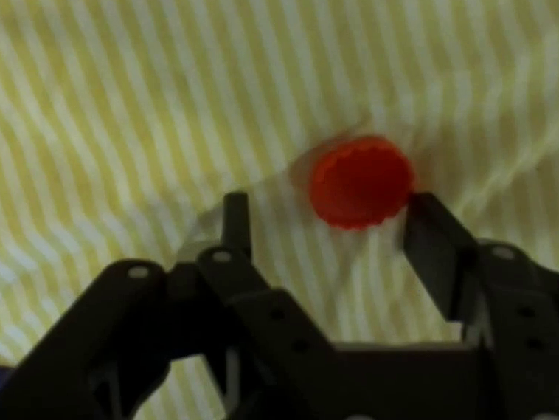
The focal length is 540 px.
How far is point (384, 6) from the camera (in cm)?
14.8
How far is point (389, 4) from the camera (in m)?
0.15
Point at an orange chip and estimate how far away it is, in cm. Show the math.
Position in the image: (360, 182)
Edge pixels: (313, 207), (407, 160)
Size in pixels = sqrt((407 - 313)^2 + (207 - 160)^2) = 105 px
Physical size: about 3.1 cm
Distance = focal length * physical size / size in pixels = 540 * 3.1 / 105 = 15.9 cm
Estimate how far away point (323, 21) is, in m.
0.15
